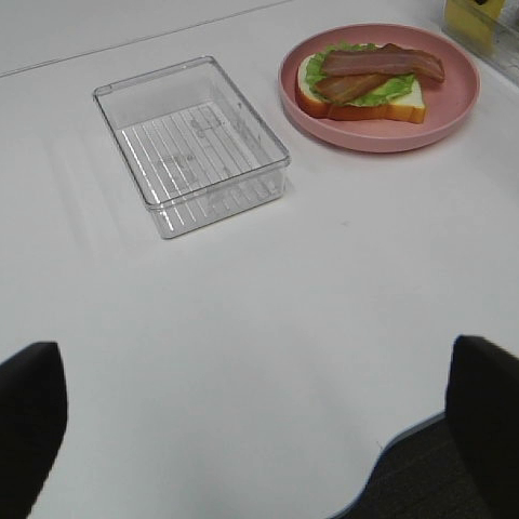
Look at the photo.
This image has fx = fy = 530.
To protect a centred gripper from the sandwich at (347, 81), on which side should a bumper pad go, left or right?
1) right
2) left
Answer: 1
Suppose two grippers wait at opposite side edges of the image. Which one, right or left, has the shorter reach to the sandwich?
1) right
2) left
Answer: 1
